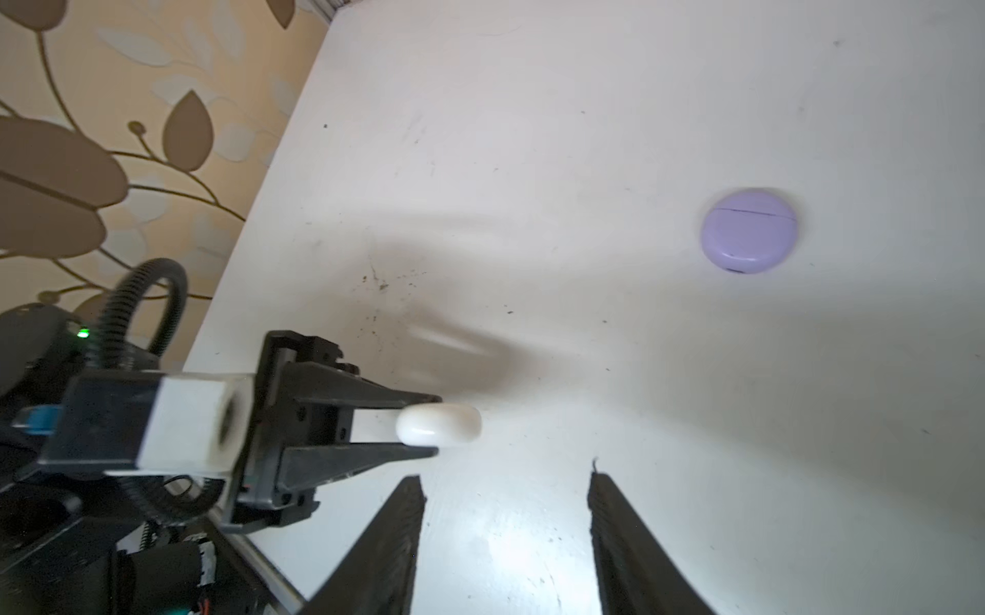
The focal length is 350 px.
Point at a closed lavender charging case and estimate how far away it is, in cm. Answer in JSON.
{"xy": [748, 229], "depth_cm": 20.6}
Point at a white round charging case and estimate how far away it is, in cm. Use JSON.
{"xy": [437, 424], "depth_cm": 18.7}
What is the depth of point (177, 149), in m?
0.514
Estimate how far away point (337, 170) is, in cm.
46.5
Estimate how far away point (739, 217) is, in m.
0.210
